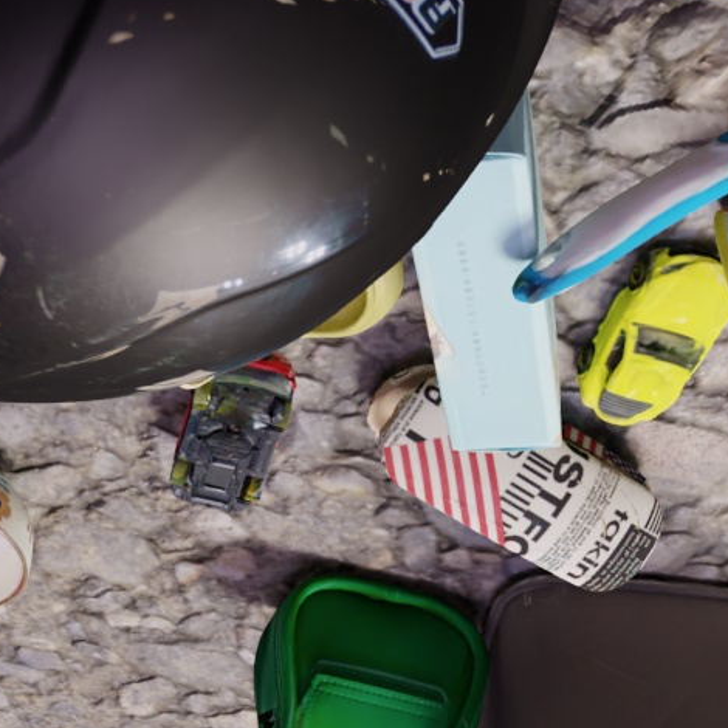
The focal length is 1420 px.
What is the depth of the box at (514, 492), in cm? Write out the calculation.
Edges: (370, 403), (655, 544)
Actual size ≈ 16.2 cm
Size in the image = √((655 - 370)² + (544 - 403)²) = 318 px
Distance = focal length · actual size / size in the image = 1420 · 16.2 / 318 = 72.3 cm
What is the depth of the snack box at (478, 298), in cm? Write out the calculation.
Edges: (519, 101), (556, 447)
Actual size ≈ 14.8 cm
Size in the image = √((556 - 519)² + (447 - 101)²) = 348 px
Distance = focal length · actual size / size in the image = 1420 · 14.8 / 348 = 60.4 cm
